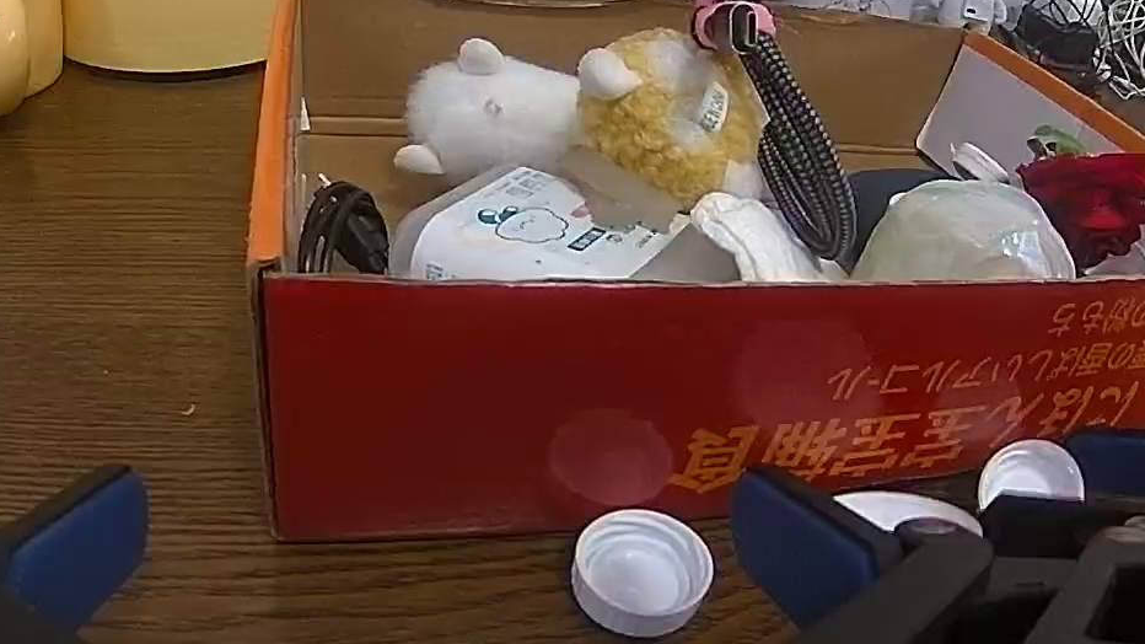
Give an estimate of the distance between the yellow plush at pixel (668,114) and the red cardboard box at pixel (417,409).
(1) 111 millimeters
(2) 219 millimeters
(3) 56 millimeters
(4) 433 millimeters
(1)
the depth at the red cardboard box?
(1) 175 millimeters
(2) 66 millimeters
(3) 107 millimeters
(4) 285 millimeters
(1)
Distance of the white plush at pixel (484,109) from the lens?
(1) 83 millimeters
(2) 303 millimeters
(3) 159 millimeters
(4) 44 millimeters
(2)
